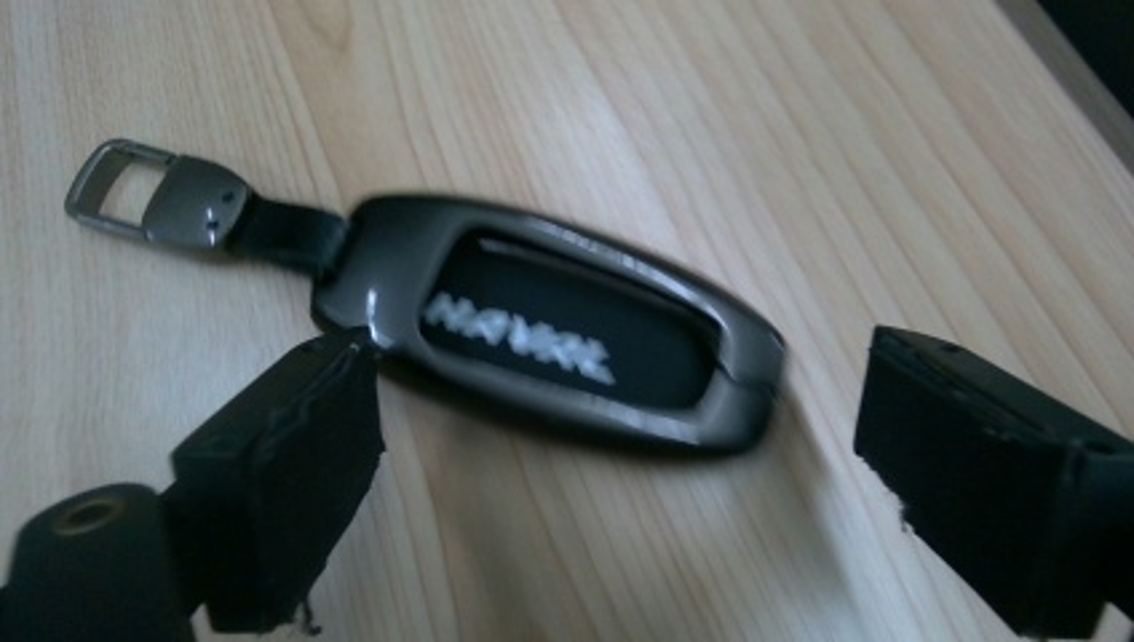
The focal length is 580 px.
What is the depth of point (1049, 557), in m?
0.06
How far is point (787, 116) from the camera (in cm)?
13.7
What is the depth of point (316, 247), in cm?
12.0
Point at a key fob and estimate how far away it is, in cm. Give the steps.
Position in the image: (549, 325)
Endpoints: (341, 258), (773, 391)
Size in the image = √((773 - 341)² + (391 - 258)²) = 452 px
Real size ≈ 9.2 cm
Depth = focal length · real size / size in the image = 580 · 9.2 / 452 = 11.8 cm
